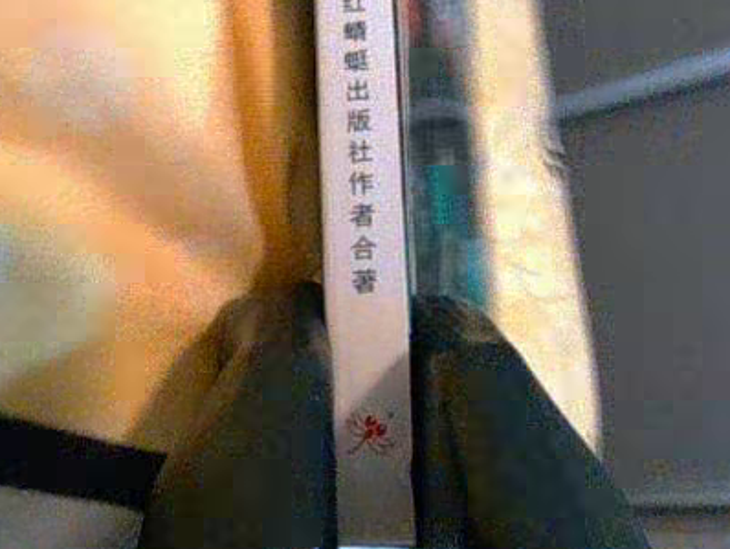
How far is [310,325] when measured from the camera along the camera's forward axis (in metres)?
0.082

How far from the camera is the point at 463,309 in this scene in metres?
0.087

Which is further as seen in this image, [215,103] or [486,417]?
[215,103]

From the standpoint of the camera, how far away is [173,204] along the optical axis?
0.087m

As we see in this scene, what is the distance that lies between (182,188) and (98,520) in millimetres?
39

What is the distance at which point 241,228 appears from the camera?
95 mm

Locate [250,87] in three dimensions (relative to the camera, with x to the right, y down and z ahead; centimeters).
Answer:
(-1.4, -2.4, 9.3)

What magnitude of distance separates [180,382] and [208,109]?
0.033 metres

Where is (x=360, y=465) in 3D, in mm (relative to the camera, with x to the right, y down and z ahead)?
(-1, 21, 83)

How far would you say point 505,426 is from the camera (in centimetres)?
6.8

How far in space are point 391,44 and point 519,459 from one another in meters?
0.051

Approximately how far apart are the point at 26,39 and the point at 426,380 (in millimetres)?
54

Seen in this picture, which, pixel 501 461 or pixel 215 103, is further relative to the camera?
pixel 215 103

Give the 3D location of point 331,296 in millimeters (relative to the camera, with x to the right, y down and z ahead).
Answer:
(-4, 2, 84)

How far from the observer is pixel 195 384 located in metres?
0.088

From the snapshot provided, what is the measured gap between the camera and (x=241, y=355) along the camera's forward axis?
0.076 meters

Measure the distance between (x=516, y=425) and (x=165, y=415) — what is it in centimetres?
4.0

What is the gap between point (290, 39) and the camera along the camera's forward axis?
0.095 meters

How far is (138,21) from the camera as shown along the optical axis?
84 millimetres

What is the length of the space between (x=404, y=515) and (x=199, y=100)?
53mm
